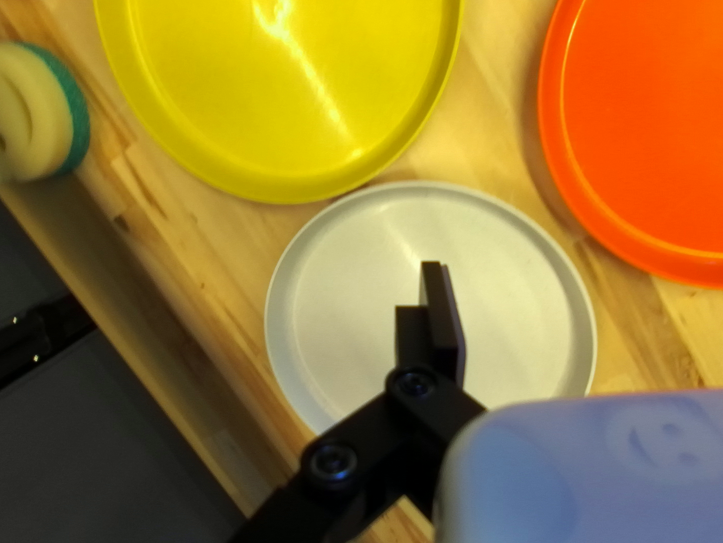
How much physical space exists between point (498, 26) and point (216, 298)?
302 mm

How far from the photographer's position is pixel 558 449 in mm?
70

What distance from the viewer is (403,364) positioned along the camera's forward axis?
0.109 metres

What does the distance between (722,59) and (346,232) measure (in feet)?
0.851

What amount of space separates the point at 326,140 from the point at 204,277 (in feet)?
0.536

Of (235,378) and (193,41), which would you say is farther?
(235,378)

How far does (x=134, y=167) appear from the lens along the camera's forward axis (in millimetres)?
438

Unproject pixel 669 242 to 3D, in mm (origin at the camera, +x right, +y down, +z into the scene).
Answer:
(204, -19, 349)

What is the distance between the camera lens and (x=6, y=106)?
1.323ft

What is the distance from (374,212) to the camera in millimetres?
396

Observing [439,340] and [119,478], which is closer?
[439,340]

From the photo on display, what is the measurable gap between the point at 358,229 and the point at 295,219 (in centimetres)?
5.1

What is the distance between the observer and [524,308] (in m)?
0.392

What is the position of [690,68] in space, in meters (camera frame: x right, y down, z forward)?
(0.195, -0.120, 0.314)

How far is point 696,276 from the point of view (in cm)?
34.6

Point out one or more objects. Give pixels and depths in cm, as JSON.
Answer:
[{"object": "round white plate", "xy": [349, 292], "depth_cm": 42.5}]

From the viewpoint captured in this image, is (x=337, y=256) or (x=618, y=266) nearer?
(x=618, y=266)

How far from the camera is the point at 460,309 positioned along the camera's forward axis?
40.6 cm
